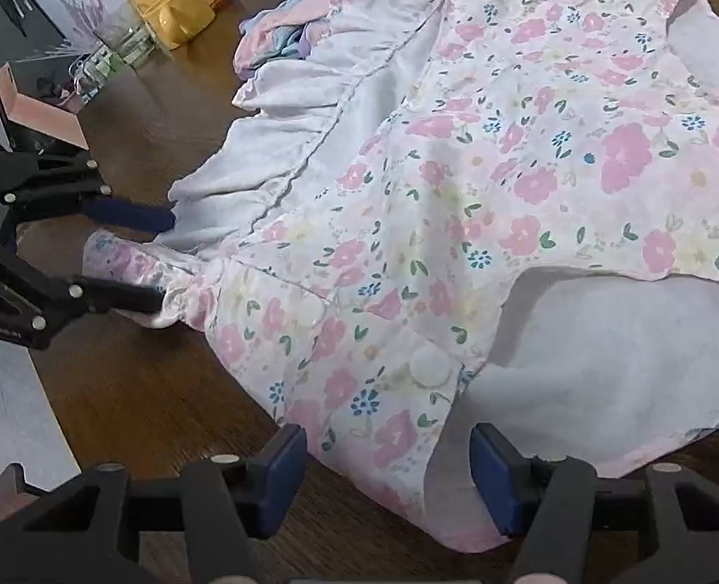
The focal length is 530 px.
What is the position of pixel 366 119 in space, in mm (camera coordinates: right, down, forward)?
(4, -114, 333)

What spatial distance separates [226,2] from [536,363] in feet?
2.797

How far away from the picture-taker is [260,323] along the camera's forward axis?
26.1 centimetres

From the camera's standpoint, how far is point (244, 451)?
0.231 metres

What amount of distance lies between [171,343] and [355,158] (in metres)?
0.158

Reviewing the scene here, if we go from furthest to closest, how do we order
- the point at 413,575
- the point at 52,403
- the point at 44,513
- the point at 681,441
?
1. the point at 52,403
2. the point at 413,575
3. the point at 681,441
4. the point at 44,513

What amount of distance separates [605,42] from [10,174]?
384mm

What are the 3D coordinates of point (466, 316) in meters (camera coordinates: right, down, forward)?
(0.044, 0.010, 0.215)

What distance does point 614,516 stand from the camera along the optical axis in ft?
0.261

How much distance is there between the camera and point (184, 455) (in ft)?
0.815

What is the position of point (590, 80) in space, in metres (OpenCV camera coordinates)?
(0.127, -0.120, 0.256)

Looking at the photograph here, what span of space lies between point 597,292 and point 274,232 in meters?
0.186

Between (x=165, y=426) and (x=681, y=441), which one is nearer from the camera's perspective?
(x=681, y=441)

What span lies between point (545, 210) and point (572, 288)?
1.72 inches

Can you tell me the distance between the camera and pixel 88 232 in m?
0.489

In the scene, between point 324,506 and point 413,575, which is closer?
point 413,575

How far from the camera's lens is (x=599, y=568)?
0.414ft

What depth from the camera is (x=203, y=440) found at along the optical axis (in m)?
0.247

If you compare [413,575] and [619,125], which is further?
[619,125]

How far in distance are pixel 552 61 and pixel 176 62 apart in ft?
1.964

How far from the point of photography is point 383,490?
167mm

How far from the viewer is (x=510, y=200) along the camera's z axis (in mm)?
236

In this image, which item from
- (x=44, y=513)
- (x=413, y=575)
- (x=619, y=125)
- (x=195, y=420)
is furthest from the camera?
(x=195, y=420)
